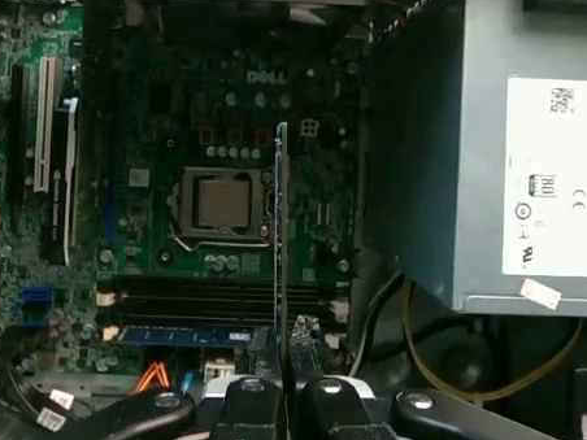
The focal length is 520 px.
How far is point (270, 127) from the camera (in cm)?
34.2
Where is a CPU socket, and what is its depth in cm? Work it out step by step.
Pixel: (222, 200)
Endpoints: (180, 202), (263, 206)
Apparent size = √((263 − 180)² + (206 − 202)²) = 83 px
True size ≈ 5.4 cm
Distance = focal length × true size ÷ apparent size = 520 × 5.4 ÷ 83 = 33.8 cm
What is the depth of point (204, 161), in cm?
34.1
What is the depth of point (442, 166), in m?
0.221
